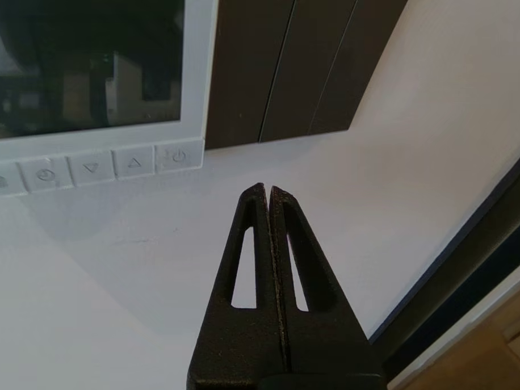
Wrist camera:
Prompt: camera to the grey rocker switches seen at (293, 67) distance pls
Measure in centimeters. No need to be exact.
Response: about 15cm

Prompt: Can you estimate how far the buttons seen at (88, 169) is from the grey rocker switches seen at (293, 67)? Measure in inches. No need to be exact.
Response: about 4in

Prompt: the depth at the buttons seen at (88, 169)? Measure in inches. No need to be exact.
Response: about 5in

